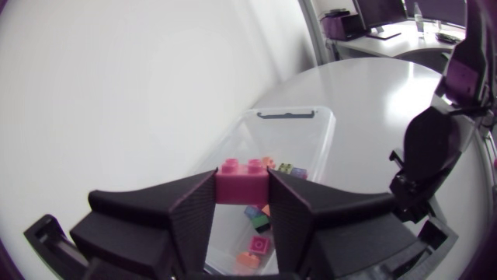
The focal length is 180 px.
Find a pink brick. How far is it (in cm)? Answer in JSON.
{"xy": [242, 180], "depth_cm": 9.3}
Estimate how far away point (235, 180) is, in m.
0.094
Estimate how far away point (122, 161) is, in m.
0.402
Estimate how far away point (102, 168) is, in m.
0.356
